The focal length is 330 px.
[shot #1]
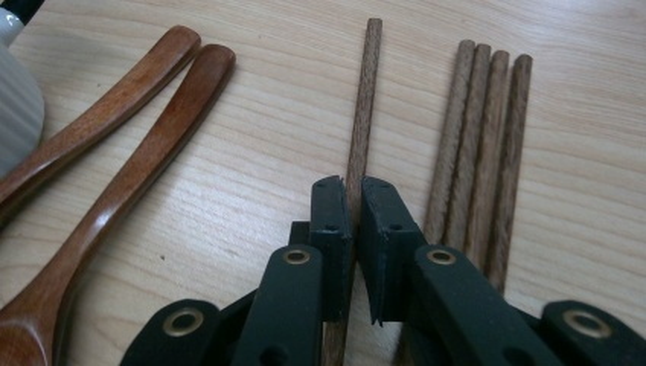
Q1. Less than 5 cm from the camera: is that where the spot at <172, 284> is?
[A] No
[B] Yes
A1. A

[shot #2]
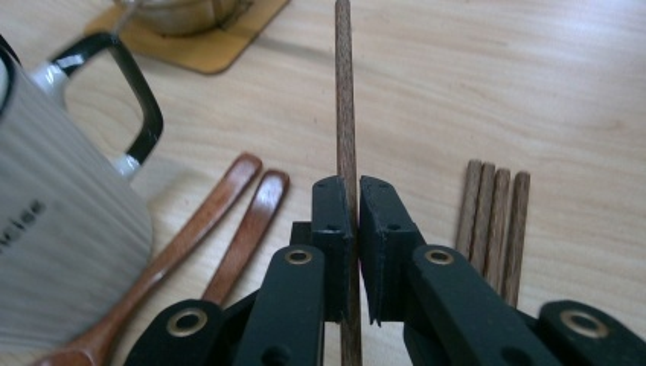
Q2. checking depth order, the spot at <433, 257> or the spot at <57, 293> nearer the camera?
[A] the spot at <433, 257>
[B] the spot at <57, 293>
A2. A

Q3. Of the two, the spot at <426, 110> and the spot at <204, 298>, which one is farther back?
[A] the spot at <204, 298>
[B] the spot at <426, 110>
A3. B

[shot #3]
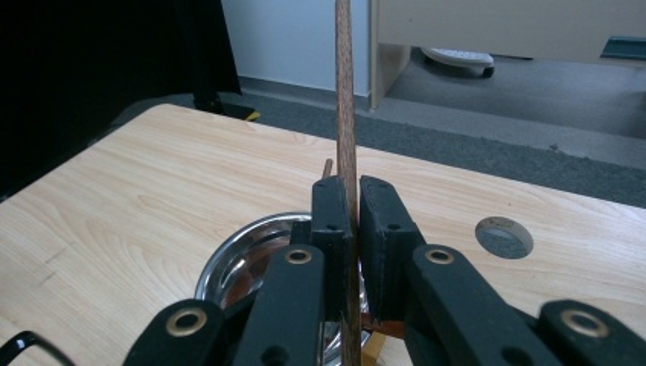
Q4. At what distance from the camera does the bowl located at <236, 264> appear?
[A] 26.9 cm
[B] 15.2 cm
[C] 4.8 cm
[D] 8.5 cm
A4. A

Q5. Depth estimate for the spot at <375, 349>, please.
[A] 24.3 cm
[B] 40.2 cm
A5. A

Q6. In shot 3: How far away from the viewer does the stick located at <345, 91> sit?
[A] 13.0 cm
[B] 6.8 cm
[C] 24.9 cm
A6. A

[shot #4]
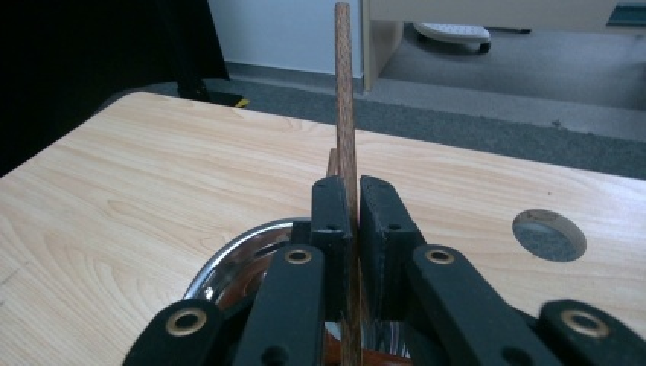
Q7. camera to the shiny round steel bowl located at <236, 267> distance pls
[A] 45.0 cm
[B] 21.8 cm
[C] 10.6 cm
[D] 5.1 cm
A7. B

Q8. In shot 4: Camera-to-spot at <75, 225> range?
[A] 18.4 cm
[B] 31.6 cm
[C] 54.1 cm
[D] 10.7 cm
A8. B

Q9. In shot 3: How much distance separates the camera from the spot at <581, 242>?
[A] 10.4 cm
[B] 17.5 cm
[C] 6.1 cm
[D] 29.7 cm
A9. D

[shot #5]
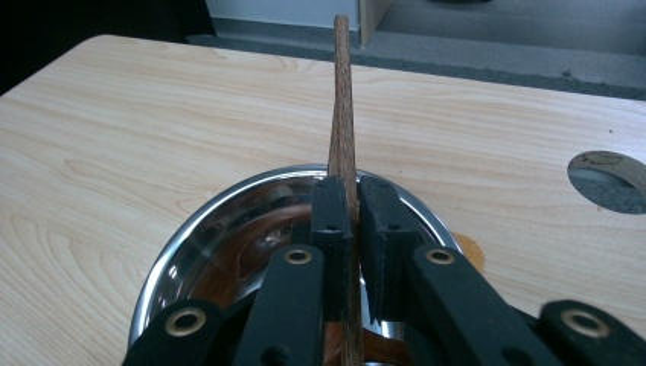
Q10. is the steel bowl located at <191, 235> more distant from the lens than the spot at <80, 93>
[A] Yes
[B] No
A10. B

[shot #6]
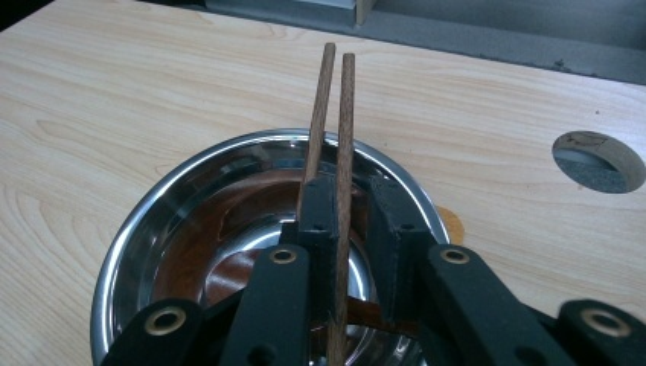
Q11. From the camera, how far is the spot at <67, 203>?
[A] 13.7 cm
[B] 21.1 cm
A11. B

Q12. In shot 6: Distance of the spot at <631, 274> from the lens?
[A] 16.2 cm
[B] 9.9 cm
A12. A

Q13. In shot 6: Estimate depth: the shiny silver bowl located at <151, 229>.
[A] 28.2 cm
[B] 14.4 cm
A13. B

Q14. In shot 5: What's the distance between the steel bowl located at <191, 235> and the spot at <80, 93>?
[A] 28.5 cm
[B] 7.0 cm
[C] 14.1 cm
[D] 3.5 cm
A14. A

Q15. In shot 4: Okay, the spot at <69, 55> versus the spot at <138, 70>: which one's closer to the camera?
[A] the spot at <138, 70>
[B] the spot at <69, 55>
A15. B

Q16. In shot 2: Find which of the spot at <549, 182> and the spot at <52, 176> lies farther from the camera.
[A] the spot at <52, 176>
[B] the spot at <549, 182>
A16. B

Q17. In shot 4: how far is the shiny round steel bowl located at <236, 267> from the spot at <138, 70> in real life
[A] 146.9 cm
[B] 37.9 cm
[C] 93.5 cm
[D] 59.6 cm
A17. A

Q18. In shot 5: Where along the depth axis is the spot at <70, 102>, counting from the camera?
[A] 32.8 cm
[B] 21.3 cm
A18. A

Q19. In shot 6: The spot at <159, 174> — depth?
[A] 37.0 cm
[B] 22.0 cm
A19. B

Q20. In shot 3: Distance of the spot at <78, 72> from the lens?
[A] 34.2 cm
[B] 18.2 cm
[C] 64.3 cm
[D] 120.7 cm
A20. D

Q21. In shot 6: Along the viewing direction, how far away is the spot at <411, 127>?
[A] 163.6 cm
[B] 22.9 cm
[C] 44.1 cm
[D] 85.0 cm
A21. B

